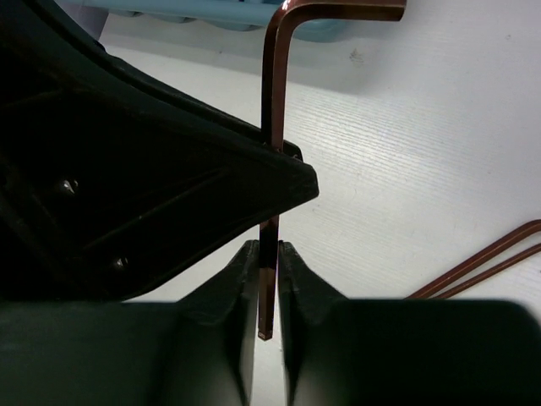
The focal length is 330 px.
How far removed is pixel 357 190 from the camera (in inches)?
13.57

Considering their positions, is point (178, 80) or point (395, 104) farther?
point (178, 80)

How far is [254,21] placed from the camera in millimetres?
329

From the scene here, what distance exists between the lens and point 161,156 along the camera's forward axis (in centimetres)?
9.6

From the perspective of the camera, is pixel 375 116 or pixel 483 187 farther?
pixel 375 116

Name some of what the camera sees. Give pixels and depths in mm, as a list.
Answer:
- loose keys (482, 261): 283 mm

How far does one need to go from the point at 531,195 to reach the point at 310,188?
10.15 inches

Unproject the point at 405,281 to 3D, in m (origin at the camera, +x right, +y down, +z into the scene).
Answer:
(0.130, 0.075, 0.312)

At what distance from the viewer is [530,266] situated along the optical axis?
0.889 ft

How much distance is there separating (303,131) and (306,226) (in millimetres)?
109

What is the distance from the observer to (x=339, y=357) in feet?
0.13

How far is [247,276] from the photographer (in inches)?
3.98

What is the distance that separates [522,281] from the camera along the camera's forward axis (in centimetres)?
27.2

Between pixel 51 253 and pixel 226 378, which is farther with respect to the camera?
pixel 51 253

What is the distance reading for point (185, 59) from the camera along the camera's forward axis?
1.599ft

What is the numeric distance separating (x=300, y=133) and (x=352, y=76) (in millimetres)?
84

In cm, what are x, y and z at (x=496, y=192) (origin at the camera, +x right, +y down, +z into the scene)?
(20.1, -0.8, 28.9)

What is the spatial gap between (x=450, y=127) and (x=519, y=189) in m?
0.08
